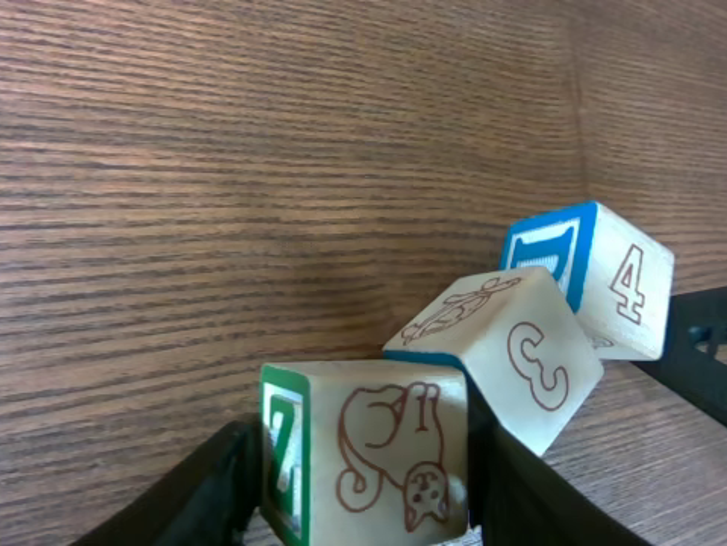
Query: How far away does the point at (252, 44) sit from the point where this was shot? Report lengths in mm.
Result: 111 mm
Query: How far from the point at (658, 194) is the point at (40, 187)? Report lengths in mm.
Result: 186 mm
Query: What's the distance to the point at (52, 135) from the camera position? Report lengths in mm.
Result: 92 mm
Query: camera to the point at (505, 516) longer than camera to the point at (436, 55)? Write 1 for yes and 0 for no.
Result: 0
Query: Is the point at (40, 187) nearer the camera than the point at (658, 194) is? Write 1 for yes and 0 for no.
Result: 1
